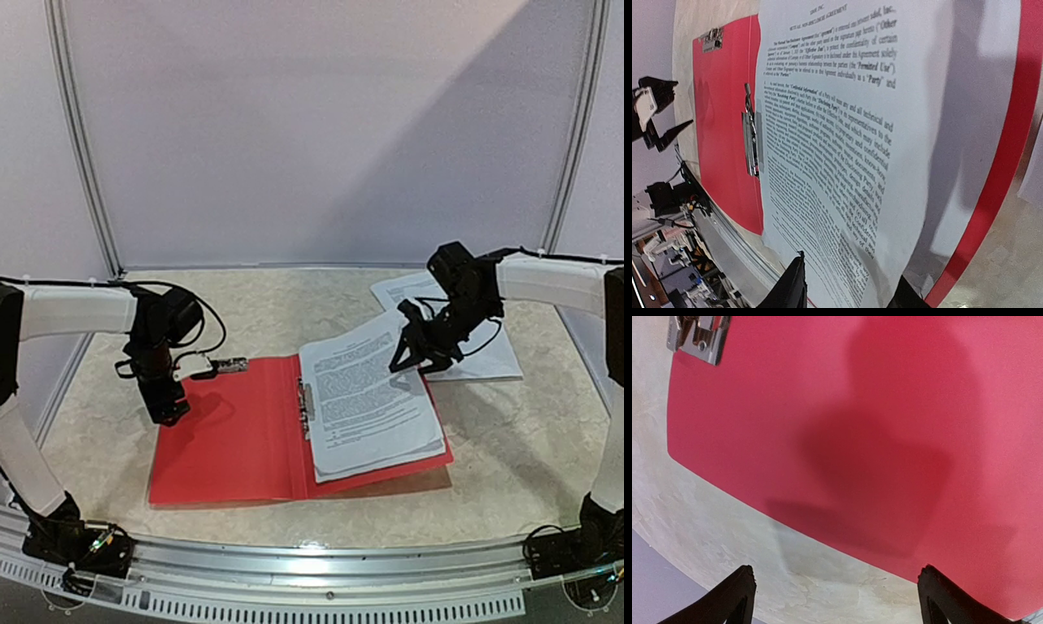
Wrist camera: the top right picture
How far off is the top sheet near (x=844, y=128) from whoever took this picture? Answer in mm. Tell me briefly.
About 124 mm.
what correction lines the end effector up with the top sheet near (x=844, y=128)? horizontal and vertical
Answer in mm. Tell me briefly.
Adjust 2 mm to the right and 48 mm up.
